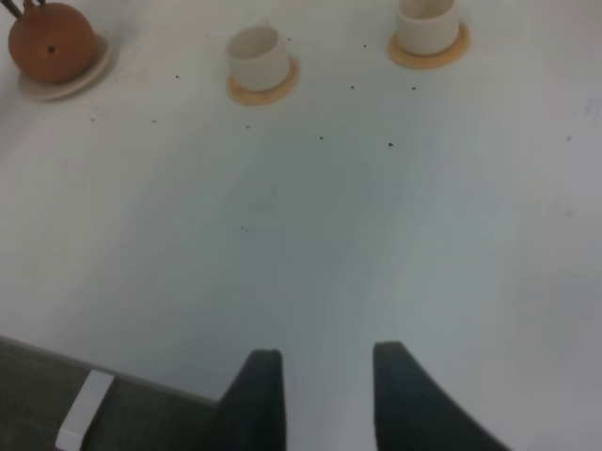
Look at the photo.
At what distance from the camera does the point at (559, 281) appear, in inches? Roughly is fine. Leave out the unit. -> 11
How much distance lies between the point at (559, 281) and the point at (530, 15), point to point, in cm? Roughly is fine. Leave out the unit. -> 22
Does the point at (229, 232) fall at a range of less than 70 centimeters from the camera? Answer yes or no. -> yes
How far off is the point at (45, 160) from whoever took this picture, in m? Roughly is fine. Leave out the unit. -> 0.43
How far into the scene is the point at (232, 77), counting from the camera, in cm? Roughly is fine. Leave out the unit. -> 44
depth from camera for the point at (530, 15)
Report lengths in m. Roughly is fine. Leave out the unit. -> 0.41
